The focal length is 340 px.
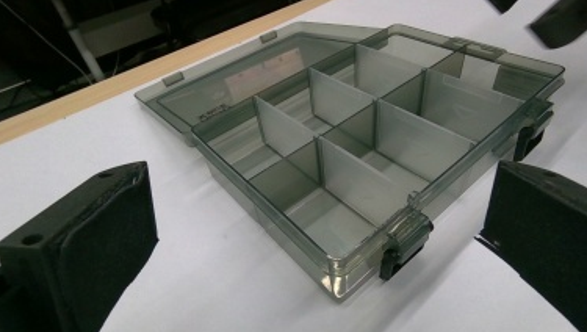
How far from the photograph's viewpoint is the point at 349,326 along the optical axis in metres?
0.152

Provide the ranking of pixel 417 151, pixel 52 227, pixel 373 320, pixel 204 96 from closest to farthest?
1. pixel 52 227
2. pixel 373 320
3. pixel 417 151
4. pixel 204 96

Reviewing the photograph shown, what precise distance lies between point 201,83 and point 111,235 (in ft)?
0.912

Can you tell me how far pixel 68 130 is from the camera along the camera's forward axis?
30.4cm

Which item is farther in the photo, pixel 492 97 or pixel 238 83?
pixel 238 83

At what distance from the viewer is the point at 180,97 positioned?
1.026 feet

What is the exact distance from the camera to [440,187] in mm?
159

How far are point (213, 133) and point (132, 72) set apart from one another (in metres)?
0.271

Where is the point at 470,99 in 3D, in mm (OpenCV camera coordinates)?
(111, -42, 212)

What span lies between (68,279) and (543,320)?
17.7 cm

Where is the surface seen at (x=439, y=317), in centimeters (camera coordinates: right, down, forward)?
(6.6, 6.8, 15.0)

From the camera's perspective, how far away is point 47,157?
0.277 metres

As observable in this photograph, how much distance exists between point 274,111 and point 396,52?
144 millimetres

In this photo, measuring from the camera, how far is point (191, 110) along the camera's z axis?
0.296m

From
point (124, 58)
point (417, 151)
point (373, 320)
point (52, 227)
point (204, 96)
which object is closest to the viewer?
point (52, 227)

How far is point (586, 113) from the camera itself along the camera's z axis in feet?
0.778

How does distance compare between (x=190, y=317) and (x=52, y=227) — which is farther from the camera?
(x=190, y=317)

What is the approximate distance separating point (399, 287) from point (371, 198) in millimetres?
46

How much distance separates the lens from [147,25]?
1491mm

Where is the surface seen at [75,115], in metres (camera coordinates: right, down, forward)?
(-0.206, -0.048, 0.323)

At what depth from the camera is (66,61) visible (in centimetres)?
164.7

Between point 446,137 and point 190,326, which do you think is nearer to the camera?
point 190,326

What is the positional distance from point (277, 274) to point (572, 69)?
293mm
